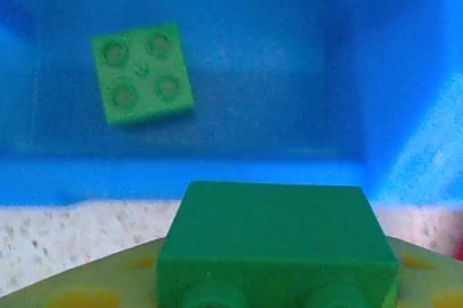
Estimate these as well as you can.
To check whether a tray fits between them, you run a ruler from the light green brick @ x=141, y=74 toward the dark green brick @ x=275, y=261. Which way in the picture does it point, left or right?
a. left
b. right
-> b. right
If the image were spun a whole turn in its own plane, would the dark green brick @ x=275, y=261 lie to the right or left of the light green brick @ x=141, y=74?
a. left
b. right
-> b. right
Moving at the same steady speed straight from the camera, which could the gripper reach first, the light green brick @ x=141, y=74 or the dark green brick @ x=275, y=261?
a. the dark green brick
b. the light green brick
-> a. the dark green brick
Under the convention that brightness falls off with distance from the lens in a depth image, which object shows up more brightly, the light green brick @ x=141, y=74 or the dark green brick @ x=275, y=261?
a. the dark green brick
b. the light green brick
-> a. the dark green brick
